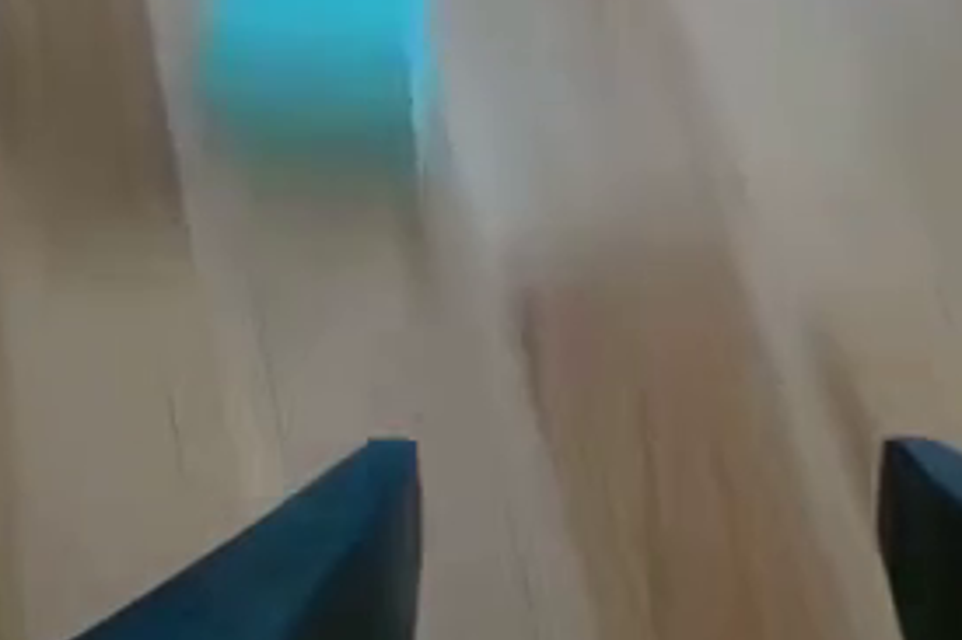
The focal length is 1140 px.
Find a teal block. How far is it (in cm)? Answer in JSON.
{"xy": [313, 29], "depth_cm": 15.9}
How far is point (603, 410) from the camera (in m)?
0.170
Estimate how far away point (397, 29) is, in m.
0.159
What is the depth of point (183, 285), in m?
0.174
